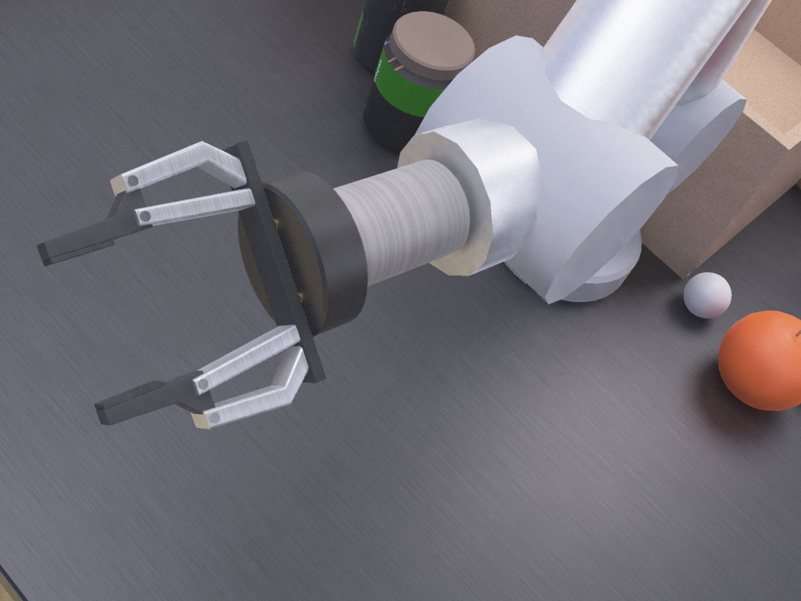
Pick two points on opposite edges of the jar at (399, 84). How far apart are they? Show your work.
True span ≈ 11.8 cm
Edges: (366, 127), (451, 19)
Span in pixels = √((451 - 366)² + (127 - 19)²) = 137 px
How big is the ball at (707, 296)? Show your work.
True span ≈ 3.9 cm
Edges: (707, 272), (707, 318)
Span in pixels = 318 - 272 = 46 px
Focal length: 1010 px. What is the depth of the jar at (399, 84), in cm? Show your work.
Depth = focal length × true span / span in pixels = 1010 × 11.8 / 137 = 87.0 cm
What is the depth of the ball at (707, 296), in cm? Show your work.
Depth = focal length × true span / span in pixels = 1010 × 3.9 / 46 = 85.6 cm
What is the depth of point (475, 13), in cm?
92.5
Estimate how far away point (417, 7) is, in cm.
88.3
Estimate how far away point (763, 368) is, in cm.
78.5
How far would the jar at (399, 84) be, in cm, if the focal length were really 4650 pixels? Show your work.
Depth = focal length × true span / span in pixels = 4650 × 11.8 / 137 = 400.5 cm
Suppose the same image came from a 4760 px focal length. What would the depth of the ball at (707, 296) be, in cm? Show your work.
Depth = focal length × true span / span in pixels = 4760 × 3.9 / 46 = 403.6 cm
